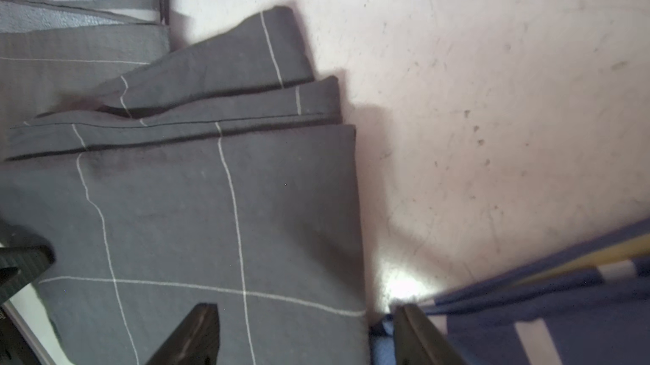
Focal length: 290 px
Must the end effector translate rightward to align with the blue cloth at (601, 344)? yes
